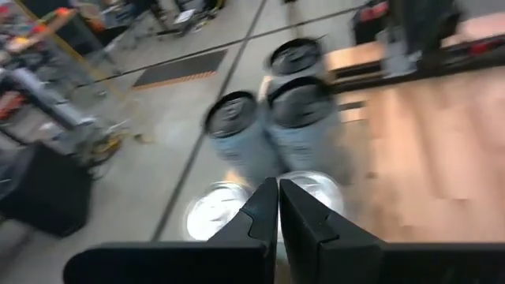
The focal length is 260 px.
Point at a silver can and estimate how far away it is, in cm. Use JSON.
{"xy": [213, 210], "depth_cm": 19.4}
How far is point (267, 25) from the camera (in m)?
2.91
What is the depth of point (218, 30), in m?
3.39
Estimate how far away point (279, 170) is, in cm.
23.3
